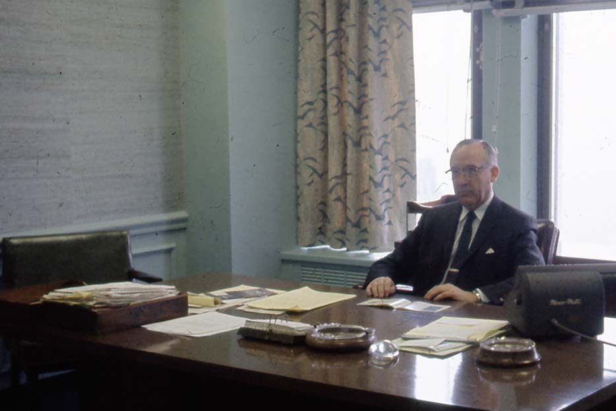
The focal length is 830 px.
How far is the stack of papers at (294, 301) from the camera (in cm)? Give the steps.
Endpoints: (247, 306), (355, 295)
Actual size ≈ 33.6 cm
Size in pixels = sqrt((355 - 247)^2 + (306 - 295)^2) = 109 px
Depth = focal length * actual size / size in pixels = 830 * 33.6 / 109 = 255.9 cm
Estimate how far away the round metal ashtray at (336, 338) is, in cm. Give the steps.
Endpoints: (305, 336), (374, 339)
Actual size ≈ 16.4 cm
Size in pixels = sqrt((374 - 305)^2 + (339 - 336)^2) = 69 px
Depth = focal length * actual size / size in pixels = 830 * 16.4 / 69 = 197.3 cm
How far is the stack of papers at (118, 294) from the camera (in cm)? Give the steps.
Endpoints: (41, 301), (177, 288)
Actual size ≈ 38.3 cm
Size in pixels = sqrt((177 - 41)^2 + (301 - 288)^2) = 137 px
Depth = focal length * actual size / size in pixels = 830 * 38.3 / 137 = 232.0 cm
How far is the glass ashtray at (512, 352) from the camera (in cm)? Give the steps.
Endpoints: (476, 353), (539, 353)
Actual size ≈ 13.6 cm
Size in pixels = 539 - 476 = 63 px
Depth = focal length * actual size / size in pixels = 830 * 13.6 / 63 = 179.2 cm
